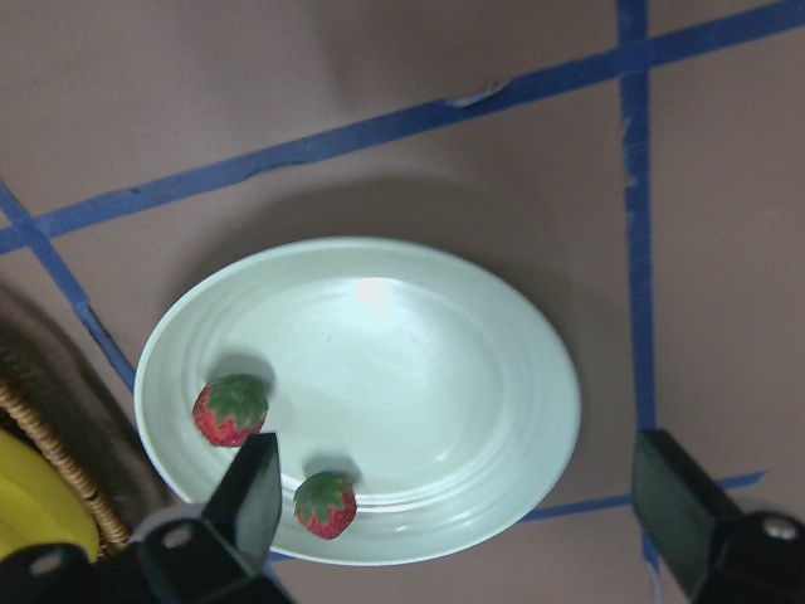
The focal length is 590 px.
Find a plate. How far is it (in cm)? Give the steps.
Pixel: (423, 380)
Endpoints: (135, 401), (577, 401)
Apparent span = 577 - 135 = 442 px
True span ~ 19.1 cm
Distance from the camera = focal length * true span / apparent span = 590 * 19.1 / 442 = 25.5 cm
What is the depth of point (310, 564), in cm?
36.7
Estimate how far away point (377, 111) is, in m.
0.207
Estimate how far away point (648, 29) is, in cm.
19.1
